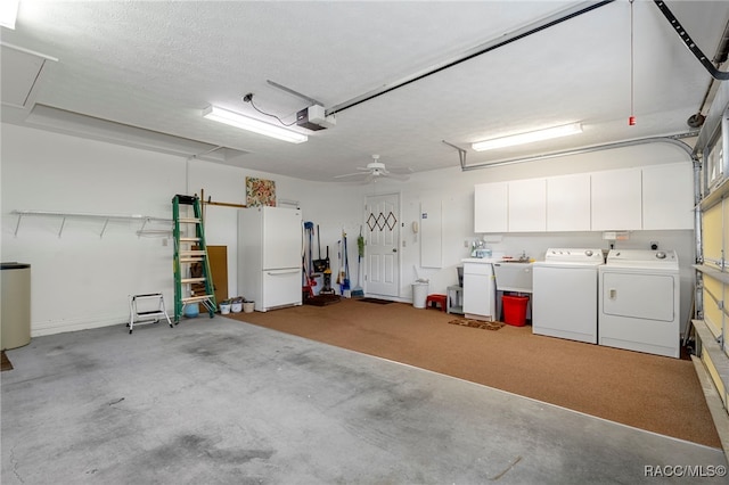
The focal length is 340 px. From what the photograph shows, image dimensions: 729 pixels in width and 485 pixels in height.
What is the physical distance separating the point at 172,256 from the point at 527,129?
19.2 ft

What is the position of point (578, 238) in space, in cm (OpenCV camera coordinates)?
(331, -6, 531)

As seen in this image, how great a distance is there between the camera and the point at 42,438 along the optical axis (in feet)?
7.36

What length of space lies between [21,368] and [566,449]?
4911 millimetres

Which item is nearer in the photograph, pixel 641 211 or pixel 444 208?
pixel 641 211

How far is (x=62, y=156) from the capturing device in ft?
15.7

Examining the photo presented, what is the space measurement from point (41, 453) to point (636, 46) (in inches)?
193

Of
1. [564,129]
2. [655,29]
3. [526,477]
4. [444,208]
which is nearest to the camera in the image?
[526,477]

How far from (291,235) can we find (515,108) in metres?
4.51

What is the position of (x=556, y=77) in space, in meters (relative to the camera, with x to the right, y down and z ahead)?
(1.72, -1.47, 3.07)

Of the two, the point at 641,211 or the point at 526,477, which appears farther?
the point at 641,211

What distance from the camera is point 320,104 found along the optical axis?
145 inches

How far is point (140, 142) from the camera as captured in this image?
5266 millimetres

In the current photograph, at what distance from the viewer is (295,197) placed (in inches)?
306

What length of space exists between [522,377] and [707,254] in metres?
2.59

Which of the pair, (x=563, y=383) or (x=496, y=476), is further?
(x=563, y=383)

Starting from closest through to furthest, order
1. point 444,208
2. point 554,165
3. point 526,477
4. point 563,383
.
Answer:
1. point 526,477
2. point 563,383
3. point 554,165
4. point 444,208

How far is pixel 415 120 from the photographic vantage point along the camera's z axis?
4105 mm

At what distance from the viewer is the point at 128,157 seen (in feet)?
17.6

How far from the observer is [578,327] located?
14.8 ft

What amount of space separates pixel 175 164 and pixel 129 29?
3.84 meters

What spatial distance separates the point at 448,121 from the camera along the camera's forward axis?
4133mm

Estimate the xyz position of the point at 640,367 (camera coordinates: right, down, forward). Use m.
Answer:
(2.87, 1.30, 3.56)
